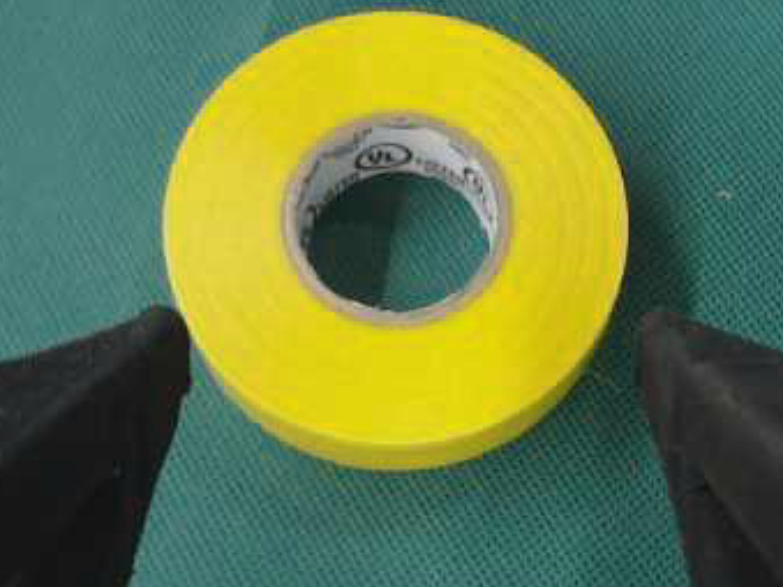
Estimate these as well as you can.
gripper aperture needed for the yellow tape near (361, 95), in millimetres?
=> Best guess: 73mm.
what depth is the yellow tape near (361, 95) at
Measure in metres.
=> 0.247m or so.
